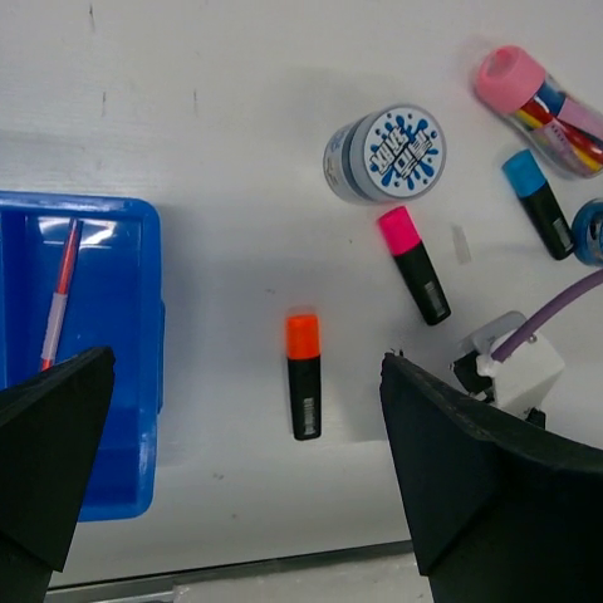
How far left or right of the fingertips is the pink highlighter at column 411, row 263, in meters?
0.125 meters to the right
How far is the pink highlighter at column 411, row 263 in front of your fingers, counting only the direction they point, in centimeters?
roughly 20.3 centimeters
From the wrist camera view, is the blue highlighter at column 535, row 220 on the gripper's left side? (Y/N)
N
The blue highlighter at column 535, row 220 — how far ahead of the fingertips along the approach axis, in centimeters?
roughly 25.3 centimeters
